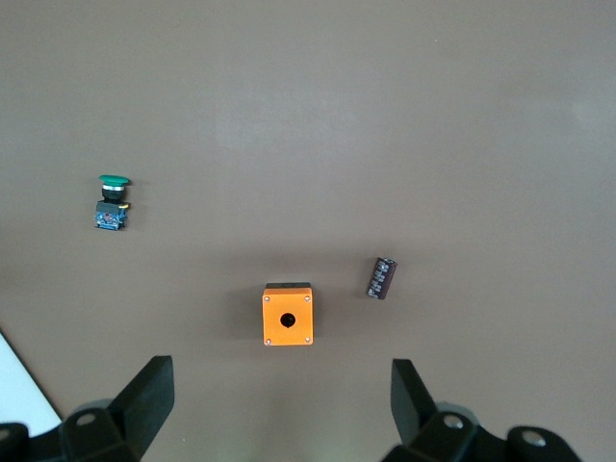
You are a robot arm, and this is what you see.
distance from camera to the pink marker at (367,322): Pink marker not visible
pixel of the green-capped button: (114,200)
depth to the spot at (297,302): 54.0 centimetres
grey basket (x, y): Not in frame
